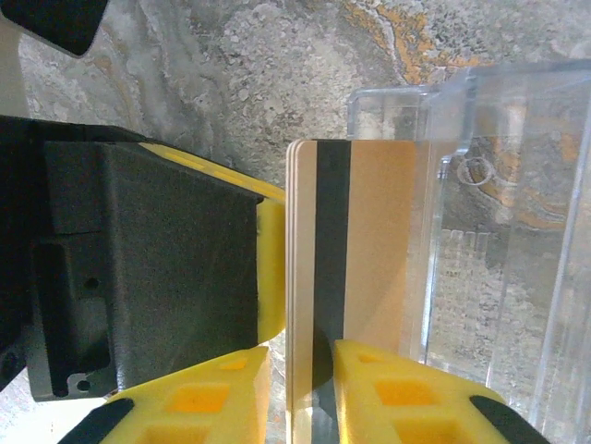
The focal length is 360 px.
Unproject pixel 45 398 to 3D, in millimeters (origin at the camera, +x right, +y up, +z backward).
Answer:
(-60, -42, -85)

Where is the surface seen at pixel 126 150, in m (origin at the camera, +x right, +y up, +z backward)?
(-0.035, 0.015, -0.073)

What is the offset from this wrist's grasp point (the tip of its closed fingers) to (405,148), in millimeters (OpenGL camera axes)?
(28, 55, -1)

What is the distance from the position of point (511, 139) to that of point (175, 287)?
100 millimetres

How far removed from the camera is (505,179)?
106mm

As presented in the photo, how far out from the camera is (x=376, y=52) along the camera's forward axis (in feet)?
0.365

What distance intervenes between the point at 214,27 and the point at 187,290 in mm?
97

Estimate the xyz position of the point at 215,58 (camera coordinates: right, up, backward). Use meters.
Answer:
(-0.029, 0.059, -0.130)

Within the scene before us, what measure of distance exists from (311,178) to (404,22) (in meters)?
0.068

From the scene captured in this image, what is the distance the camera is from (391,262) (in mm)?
96

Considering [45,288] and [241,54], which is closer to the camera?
[45,288]

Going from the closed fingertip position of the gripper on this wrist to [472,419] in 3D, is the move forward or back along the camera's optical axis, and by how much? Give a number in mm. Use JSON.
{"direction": "back", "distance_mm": 37}

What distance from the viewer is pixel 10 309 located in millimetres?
75

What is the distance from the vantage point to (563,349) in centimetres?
11.1

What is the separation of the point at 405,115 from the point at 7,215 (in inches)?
4.14

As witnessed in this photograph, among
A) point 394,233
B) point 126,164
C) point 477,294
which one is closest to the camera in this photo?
point 126,164

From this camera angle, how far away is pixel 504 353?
11.7 cm

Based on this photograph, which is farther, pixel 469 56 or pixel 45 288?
pixel 469 56

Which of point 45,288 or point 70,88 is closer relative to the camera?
point 45,288

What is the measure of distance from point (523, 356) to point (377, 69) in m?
0.103

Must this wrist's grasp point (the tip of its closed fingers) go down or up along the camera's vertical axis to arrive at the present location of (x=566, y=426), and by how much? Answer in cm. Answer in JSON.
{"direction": "down", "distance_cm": 3.0}

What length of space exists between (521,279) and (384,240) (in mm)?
52

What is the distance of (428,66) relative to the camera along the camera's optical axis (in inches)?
4.21

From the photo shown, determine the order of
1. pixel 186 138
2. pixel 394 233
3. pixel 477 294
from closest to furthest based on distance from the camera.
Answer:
pixel 394 233
pixel 477 294
pixel 186 138

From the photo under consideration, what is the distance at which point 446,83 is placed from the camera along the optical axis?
106 millimetres

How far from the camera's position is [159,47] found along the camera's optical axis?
137mm

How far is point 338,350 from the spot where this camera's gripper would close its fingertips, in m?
0.014
